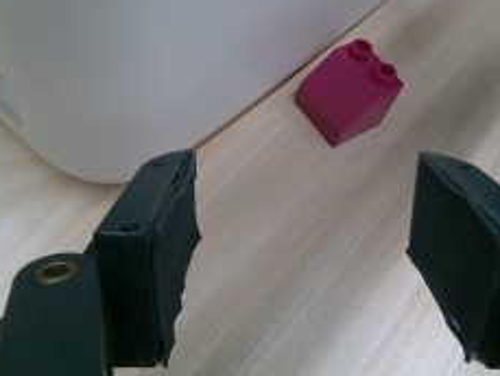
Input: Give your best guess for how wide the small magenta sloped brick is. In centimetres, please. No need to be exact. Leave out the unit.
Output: 4
